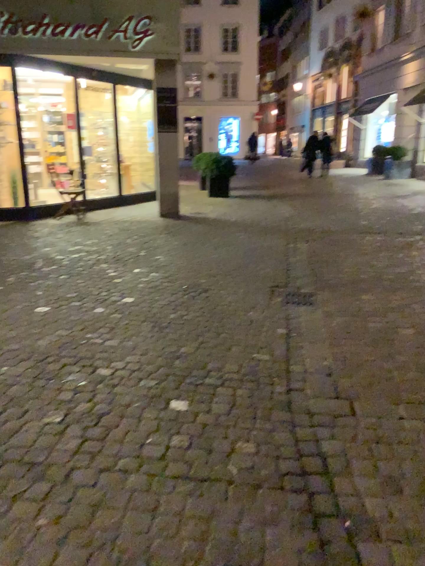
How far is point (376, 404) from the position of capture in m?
2.49

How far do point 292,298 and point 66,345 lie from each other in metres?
1.98

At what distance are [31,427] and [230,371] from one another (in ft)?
3.77

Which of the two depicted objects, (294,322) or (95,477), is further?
(294,322)

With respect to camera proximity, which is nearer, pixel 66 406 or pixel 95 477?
pixel 95 477

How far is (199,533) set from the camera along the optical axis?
1.66m

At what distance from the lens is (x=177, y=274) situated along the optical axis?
15.5 feet

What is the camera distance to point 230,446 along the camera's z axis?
2.13 m

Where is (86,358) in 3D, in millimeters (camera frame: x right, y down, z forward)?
(-768, 500, 2898)

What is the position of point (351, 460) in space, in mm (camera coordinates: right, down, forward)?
(612, 800, 2061)

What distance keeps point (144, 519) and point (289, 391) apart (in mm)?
1169

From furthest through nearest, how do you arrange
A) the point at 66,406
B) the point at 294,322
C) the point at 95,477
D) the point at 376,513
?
the point at 294,322
the point at 66,406
the point at 95,477
the point at 376,513

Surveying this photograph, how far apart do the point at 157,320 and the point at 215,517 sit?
1.94 m

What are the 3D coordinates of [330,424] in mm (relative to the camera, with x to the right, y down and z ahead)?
(579, 725, 2316)

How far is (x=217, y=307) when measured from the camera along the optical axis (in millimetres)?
3877

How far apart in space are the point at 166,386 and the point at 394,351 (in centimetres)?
152

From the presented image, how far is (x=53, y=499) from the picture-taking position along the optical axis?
177cm

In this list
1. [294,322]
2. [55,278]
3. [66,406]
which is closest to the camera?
[66,406]

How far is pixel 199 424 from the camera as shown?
2.29 m

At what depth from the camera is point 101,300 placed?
3.91m

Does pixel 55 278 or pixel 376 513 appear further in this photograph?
pixel 55 278

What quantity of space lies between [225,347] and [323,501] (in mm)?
1431

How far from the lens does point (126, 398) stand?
97.9 inches
